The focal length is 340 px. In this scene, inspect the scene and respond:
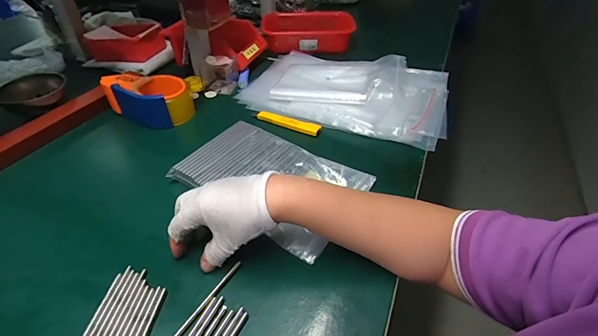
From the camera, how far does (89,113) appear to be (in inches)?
23.13

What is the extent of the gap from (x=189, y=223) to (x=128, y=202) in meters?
0.148

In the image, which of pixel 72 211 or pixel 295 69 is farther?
pixel 295 69

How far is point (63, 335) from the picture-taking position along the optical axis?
321mm

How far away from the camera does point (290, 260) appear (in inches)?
14.75

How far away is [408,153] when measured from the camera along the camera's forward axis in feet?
1.745

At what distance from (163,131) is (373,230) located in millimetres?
404

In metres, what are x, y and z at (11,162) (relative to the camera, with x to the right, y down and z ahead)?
(-0.423, -0.008, 0.502)

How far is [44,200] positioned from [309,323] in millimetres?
381

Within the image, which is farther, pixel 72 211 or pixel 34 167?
pixel 34 167

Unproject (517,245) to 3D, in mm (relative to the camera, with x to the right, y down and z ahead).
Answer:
(181, 64, 283)

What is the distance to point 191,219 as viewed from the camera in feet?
1.144

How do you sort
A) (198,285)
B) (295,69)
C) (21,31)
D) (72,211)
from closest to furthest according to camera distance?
1. (198,285)
2. (72,211)
3. (295,69)
4. (21,31)

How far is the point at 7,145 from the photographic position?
510 mm

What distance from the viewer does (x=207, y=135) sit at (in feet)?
1.913

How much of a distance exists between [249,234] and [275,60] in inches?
21.16

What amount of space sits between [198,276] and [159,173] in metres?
0.195

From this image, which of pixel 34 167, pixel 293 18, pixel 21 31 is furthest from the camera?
pixel 21 31

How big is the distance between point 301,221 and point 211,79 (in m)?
0.461

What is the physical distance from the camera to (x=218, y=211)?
334mm

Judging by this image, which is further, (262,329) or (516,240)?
(262,329)

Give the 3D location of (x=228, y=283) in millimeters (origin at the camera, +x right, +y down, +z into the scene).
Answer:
(-73, 120, 355)

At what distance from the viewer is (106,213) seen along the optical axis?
1.421 feet
